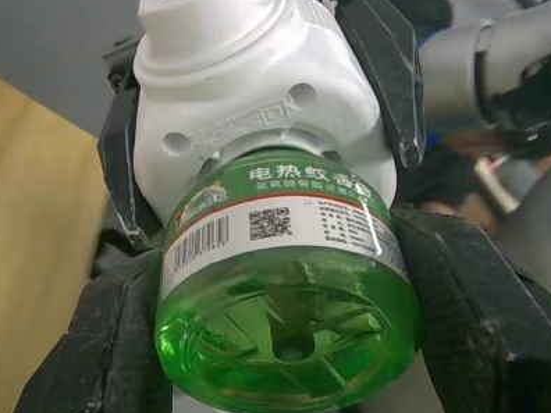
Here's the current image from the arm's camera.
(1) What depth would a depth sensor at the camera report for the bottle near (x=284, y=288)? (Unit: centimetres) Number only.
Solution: 7.6
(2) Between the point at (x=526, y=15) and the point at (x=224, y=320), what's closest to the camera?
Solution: point at (x=224, y=320)
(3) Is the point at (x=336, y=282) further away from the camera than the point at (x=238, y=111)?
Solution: no
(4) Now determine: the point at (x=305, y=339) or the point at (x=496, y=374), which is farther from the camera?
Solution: point at (x=305, y=339)
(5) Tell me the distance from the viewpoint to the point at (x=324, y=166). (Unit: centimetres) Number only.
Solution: 9.2
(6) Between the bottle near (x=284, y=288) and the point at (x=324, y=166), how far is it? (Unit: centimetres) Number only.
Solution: 2.5
